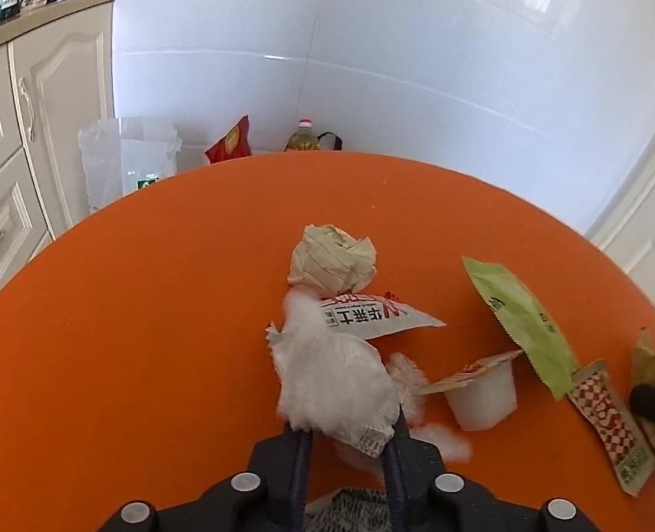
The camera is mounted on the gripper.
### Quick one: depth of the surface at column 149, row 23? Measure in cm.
58.0 cm

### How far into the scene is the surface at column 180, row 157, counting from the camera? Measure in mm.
820 mm

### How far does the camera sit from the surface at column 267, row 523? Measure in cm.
6.2 cm

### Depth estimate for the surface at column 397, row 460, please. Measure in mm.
81 mm

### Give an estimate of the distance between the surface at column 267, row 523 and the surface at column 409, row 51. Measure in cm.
76.2 cm

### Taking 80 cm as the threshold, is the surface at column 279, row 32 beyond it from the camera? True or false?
False

